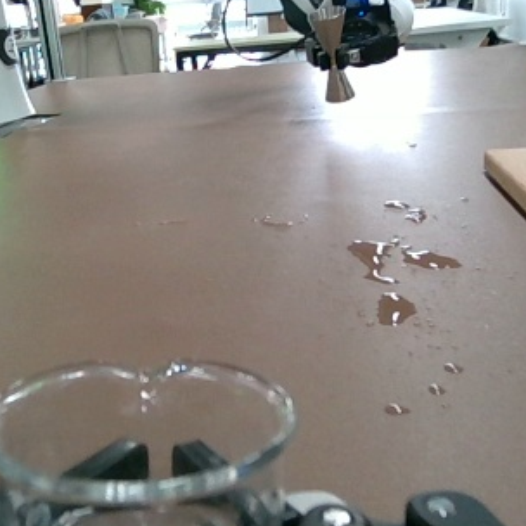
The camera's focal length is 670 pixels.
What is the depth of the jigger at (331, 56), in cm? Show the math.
True size: about 12.8 cm
Opposite edges: (325, 4), (336, 100)
Apparent size = sqrt((336 - 325)^2 + (100 - 4)^2) = 97 px
Distance from the camera = focal length * true size / apparent size = 670 * 12.8 / 97 = 88.4 cm
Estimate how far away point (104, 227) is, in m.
0.53
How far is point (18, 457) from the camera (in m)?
0.13
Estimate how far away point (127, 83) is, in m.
1.51
